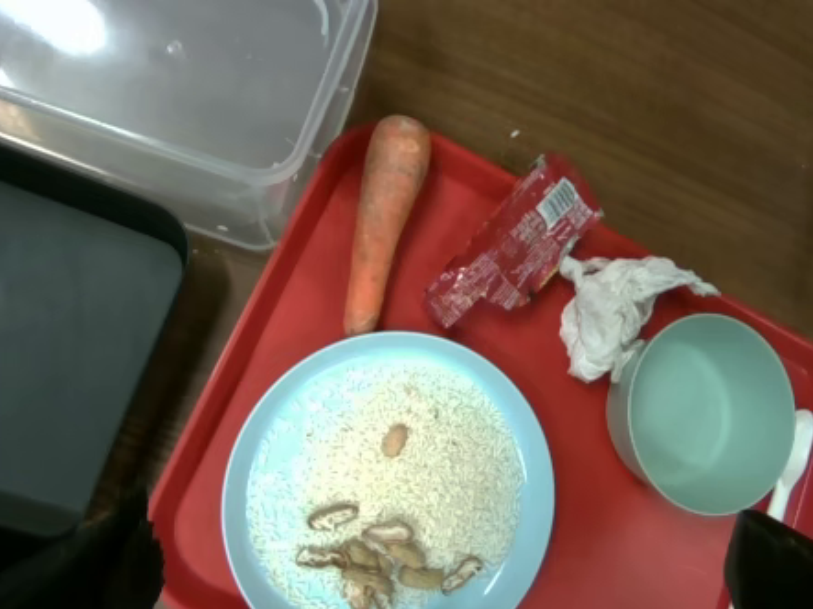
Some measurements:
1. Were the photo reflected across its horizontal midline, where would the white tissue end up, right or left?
Right
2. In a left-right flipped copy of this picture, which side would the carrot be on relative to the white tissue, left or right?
Right
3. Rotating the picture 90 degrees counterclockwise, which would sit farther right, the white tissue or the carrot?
The white tissue
